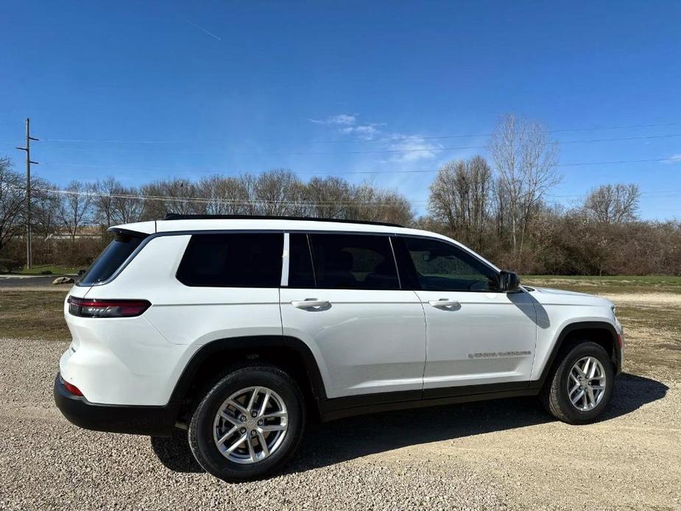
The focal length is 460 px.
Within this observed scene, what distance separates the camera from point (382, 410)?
12.4 ft

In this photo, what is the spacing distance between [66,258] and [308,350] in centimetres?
5514

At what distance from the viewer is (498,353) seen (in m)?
4.07

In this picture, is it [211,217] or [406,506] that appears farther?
[211,217]

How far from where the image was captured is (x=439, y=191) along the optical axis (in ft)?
165

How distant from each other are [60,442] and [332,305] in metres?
2.63

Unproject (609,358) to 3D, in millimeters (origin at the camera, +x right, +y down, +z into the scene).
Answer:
(2705, 1041, 4637)

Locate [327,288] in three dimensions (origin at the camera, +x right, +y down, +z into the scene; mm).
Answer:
(-98, 256, 3602)

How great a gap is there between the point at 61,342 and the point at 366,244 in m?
6.72

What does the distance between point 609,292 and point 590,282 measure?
925 cm

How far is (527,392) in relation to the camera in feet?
14.1

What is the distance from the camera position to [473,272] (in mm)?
4270

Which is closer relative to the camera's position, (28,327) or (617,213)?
(28,327)

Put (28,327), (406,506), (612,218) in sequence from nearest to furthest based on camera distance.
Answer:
1. (406,506)
2. (28,327)
3. (612,218)

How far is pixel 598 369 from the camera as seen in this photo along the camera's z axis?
4574 millimetres

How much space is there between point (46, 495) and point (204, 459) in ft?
3.36

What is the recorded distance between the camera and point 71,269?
4594 centimetres

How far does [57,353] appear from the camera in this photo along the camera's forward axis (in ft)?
23.6

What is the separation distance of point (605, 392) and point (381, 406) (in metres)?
2.44

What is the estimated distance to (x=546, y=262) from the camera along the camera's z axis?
4200 cm

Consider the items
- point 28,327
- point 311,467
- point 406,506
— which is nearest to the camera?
point 406,506

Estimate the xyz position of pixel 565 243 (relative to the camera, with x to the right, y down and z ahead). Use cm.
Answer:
(2038, -110, 4181)
